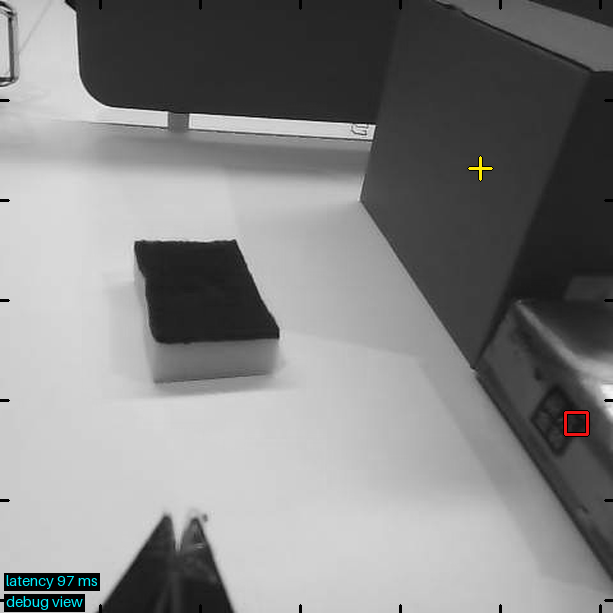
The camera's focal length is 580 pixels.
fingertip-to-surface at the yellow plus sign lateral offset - Right by 15cm
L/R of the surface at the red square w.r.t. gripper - Right
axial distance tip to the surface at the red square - 14cm
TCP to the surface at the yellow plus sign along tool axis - 27cm
